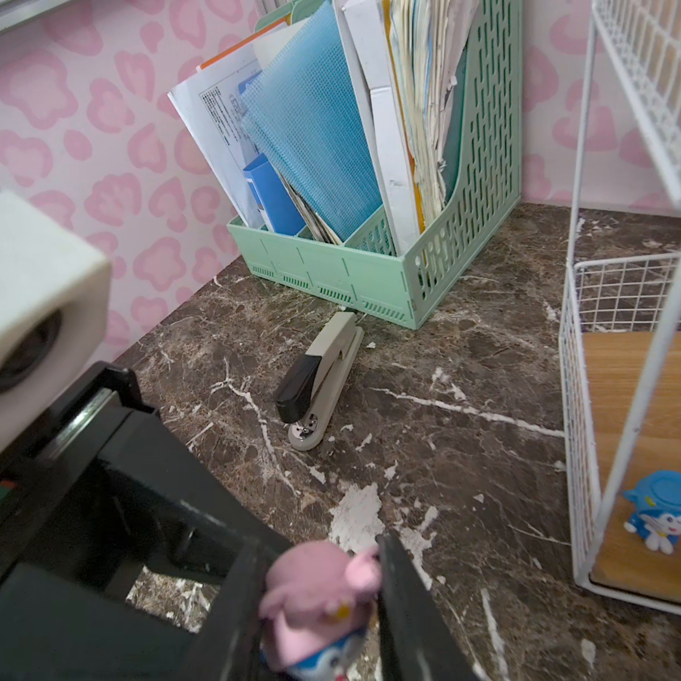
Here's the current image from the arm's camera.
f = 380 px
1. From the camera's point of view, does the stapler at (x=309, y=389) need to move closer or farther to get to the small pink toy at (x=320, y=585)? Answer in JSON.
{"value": "closer"}
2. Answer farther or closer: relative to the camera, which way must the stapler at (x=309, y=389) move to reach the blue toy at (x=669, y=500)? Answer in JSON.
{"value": "closer"}
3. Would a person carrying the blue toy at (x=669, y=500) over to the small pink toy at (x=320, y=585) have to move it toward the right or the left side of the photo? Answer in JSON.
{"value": "left"}
